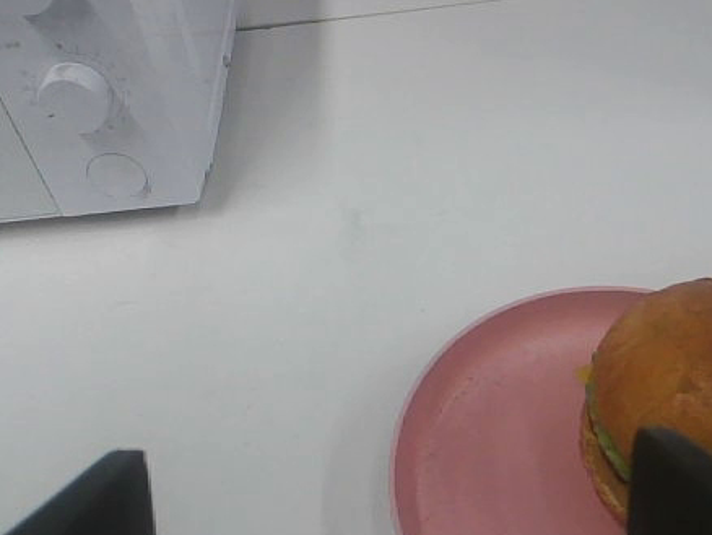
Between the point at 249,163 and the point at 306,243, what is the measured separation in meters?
0.096

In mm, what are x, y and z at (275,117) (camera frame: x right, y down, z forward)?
(-60, -112, 614)

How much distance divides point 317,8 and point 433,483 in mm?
480

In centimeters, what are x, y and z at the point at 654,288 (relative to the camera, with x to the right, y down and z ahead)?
(17.0, 1.2, 46.1)

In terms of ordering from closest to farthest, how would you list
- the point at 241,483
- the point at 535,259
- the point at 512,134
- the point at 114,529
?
the point at 114,529 → the point at 241,483 → the point at 535,259 → the point at 512,134

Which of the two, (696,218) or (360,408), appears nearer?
(360,408)

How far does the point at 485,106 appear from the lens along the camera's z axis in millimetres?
601

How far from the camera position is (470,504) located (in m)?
0.369

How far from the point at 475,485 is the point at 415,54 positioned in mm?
394

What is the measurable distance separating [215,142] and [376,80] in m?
0.137

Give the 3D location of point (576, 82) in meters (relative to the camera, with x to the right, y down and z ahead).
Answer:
(0.166, -0.139, 0.611)

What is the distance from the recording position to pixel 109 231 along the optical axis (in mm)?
543

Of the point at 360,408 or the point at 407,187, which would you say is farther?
the point at 407,187

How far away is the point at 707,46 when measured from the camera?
625 mm

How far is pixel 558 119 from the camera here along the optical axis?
581 mm

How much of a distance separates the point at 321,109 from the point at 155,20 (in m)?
0.176

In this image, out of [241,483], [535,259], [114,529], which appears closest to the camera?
[114,529]

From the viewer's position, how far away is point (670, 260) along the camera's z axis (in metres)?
0.475

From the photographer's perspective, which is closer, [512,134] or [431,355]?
[431,355]

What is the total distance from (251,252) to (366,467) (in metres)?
0.174

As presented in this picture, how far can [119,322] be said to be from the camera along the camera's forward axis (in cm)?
48.5

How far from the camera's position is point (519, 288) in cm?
47.2

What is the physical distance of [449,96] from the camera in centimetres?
61.4
